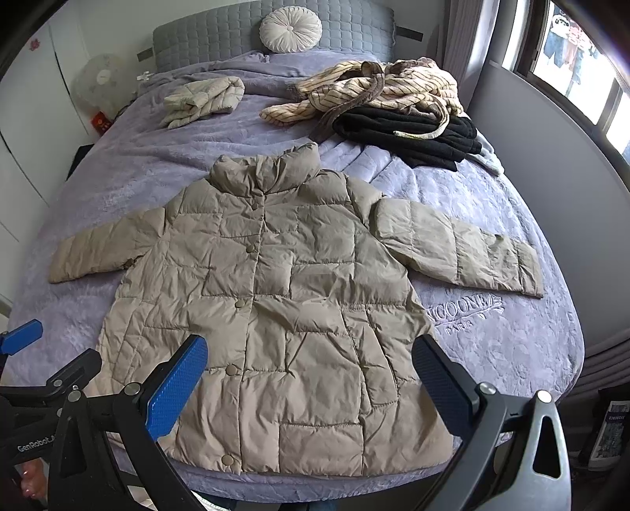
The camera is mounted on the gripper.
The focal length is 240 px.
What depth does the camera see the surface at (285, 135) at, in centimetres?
approximately 64.8 centimetres

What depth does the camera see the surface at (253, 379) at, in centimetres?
approximately 28.5 centimetres

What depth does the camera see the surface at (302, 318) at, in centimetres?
approximately 33.4 centimetres

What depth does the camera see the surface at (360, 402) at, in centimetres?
approximately 26.3 centimetres

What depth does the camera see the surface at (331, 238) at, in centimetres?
approximately 40.3 centimetres

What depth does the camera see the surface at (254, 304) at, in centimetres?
approximately 35.6 centimetres

